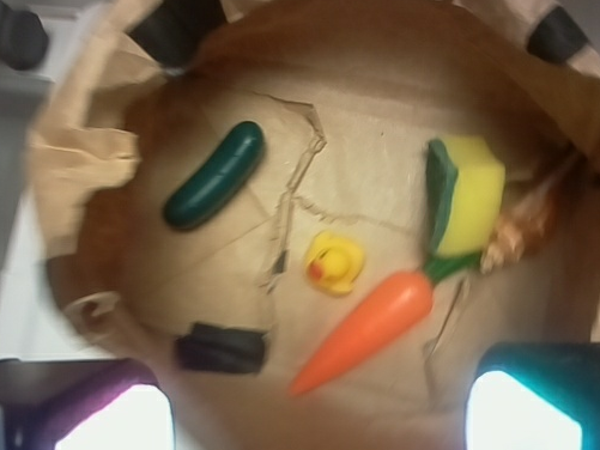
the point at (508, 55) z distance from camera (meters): 0.176
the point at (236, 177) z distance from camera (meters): 0.222
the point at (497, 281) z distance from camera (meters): 0.220
